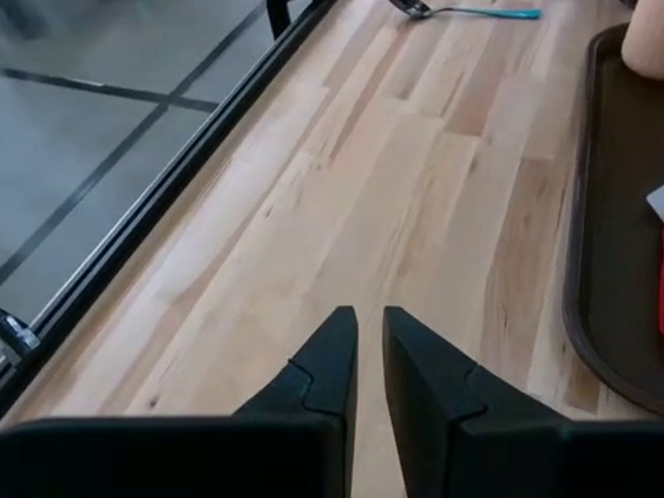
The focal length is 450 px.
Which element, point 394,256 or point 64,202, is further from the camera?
point 64,202

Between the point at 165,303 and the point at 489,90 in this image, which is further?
the point at 489,90

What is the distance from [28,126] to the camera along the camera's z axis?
2261 mm

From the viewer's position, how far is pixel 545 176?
1.329 feet

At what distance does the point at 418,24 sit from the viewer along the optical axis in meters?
0.602

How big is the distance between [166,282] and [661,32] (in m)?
0.519

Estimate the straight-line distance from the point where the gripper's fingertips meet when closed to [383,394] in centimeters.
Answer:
21.9

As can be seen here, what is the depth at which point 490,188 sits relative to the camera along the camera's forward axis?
16.02 inches

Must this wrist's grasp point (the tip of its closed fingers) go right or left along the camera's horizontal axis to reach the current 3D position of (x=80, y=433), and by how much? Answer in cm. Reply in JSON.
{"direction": "left", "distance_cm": 3.1}

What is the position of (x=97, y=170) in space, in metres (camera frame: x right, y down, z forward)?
(-1.025, -0.342, 1.956)

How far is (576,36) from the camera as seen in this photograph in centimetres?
52.6

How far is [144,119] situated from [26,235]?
2.443ft

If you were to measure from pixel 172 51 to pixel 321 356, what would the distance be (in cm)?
279.8

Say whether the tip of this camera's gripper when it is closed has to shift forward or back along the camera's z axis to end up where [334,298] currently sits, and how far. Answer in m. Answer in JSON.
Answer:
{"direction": "forward", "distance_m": 0.255}

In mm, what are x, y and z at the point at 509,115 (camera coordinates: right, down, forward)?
(184, -138, 462)

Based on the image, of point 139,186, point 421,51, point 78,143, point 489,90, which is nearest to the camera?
point 489,90

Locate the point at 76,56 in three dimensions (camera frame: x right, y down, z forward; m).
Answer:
(-1.499, -1.133, 2.623)

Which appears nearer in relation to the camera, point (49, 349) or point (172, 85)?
point (49, 349)

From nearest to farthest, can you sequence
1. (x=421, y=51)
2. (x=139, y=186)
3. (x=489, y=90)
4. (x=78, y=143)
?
(x=489, y=90)
(x=421, y=51)
(x=139, y=186)
(x=78, y=143)

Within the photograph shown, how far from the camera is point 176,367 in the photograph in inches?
13.76

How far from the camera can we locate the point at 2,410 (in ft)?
1.138

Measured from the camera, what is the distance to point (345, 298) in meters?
0.363

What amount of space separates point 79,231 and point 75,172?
389 mm

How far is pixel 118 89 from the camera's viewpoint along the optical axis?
233.1cm

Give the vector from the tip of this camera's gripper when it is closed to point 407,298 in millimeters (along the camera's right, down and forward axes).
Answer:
(49, 19, 244)

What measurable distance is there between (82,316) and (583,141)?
0.479 m

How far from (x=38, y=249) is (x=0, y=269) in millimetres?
148
